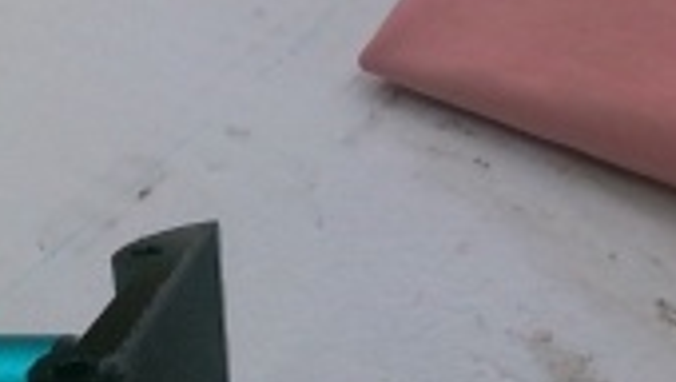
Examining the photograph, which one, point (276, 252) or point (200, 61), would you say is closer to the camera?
point (276, 252)

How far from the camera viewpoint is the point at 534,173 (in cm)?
23.2

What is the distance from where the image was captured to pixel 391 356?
195 millimetres

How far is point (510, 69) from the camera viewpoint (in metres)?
0.235

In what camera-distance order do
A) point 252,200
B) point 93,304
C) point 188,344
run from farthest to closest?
point 252,200 > point 93,304 > point 188,344

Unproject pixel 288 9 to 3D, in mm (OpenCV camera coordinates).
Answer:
(-16, -58, 291)

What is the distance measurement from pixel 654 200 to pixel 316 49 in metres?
0.114

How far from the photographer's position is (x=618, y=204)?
0.729 feet

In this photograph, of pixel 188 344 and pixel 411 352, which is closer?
pixel 188 344

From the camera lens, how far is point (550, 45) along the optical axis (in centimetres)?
23.6

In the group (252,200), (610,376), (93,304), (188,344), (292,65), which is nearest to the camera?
(188,344)

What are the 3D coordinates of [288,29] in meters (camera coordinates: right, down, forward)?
(-0.015, -0.051, 0.284)

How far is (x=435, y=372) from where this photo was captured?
7.54 inches

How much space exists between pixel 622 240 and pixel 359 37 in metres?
0.110

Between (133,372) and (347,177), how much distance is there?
16.1 centimetres

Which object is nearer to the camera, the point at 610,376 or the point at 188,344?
the point at 188,344

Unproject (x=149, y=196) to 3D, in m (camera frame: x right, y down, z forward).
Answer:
(-0.050, 0.002, 0.236)

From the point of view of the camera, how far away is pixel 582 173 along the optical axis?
0.757 feet

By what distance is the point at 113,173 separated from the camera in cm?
24.4

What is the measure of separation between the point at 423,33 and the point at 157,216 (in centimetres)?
9.0

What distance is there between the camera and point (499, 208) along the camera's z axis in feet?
0.736

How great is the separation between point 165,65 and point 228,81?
0.022m
